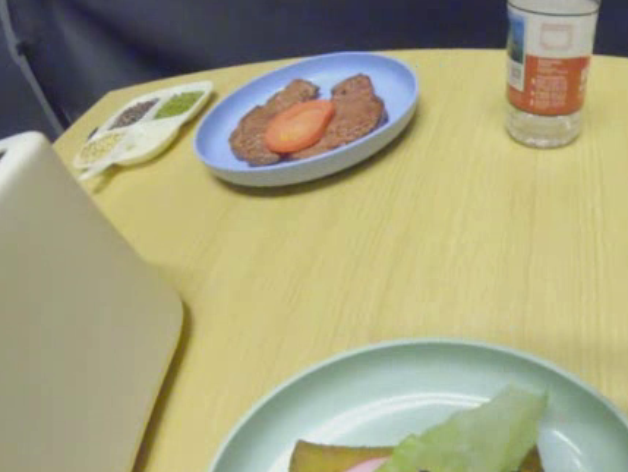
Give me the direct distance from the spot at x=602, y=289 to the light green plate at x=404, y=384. 12.8 cm
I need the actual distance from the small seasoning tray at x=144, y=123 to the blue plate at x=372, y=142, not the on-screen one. 29.7 cm
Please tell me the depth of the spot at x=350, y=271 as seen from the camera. 28.6 cm
